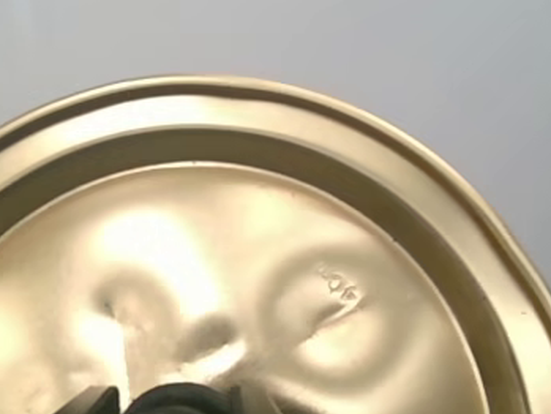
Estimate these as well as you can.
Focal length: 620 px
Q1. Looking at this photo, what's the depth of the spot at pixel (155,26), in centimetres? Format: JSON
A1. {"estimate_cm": 28.4}

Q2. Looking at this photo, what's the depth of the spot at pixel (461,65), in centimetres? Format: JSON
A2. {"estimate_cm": 27.2}

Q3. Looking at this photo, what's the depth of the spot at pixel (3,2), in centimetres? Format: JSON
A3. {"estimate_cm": 29.2}

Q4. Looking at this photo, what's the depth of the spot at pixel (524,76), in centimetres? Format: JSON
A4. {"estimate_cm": 26.9}

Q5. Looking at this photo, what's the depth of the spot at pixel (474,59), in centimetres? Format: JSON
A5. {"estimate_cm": 27.2}

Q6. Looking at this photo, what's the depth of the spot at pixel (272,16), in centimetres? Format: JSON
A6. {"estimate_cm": 28.3}

